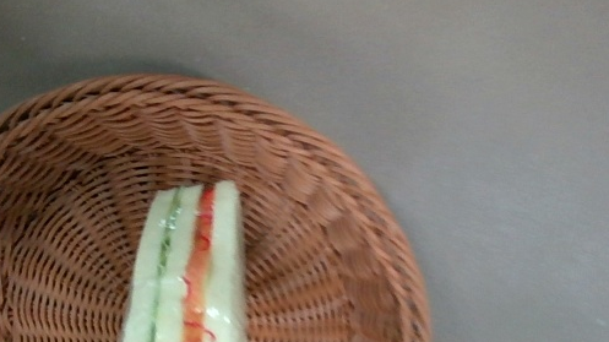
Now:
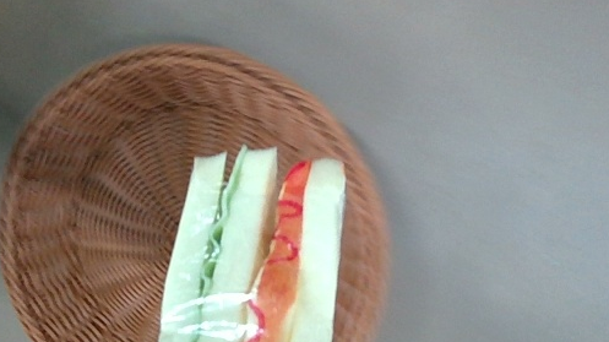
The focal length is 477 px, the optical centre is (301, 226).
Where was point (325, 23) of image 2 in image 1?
[331, 45]
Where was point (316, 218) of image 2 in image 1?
moved
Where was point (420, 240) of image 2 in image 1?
[450, 307]
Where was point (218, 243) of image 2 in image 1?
moved
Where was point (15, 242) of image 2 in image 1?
out of view
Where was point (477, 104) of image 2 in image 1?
[516, 144]
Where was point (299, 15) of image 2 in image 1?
[298, 34]
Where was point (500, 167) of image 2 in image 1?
[543, 217]
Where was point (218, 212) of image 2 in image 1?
moved
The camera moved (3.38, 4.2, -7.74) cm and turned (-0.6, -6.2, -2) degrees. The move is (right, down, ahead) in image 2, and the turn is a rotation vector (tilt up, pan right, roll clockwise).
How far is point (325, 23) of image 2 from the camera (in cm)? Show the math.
Same point in image 1: (331, 45)
Lens distortion: small
Corrected for the turn = (331, 45) rotated by (0.6, 6.2, 2) degrees = (390, 39)
Shift in x = 390 - 325 = 65 px
Pixels from centre = 390 - 301 = 89 px
Depth = (focal length · move right - pixels from centre · move ahead) / shift = (477 · 3.38 - 89 · (-7.74)) / 65 = (1612.26 - (-688.86)) / 65 = 2301.12 / 65 = 35.4 cm
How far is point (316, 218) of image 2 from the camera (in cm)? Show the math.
Same point in image 1: it moved, so can't triangulate
Depth ≈ 13.3 cm
